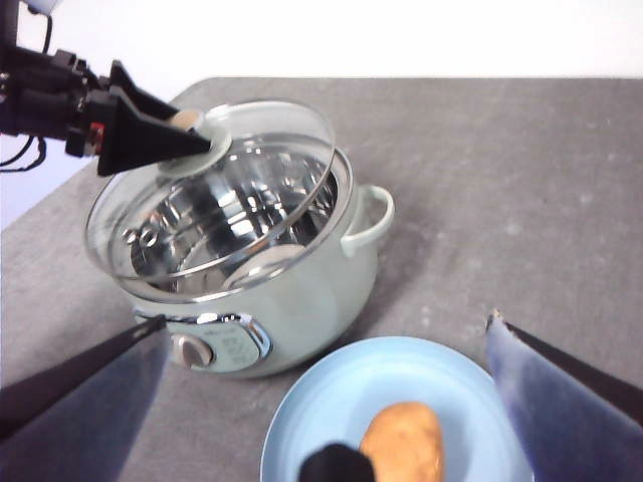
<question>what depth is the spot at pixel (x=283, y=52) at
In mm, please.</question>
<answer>875 millimeters</answer>
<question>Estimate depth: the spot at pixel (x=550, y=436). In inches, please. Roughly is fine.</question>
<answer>3 inches</answer>
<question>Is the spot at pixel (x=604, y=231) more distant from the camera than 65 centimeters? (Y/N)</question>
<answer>N</answer>
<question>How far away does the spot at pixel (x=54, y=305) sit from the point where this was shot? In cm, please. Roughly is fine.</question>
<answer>58 centimeters</answer>
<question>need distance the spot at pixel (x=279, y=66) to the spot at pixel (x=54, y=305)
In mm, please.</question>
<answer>594 millimeters</answer>
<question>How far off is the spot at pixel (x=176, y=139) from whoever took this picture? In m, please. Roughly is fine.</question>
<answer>0.40 meters</answer>
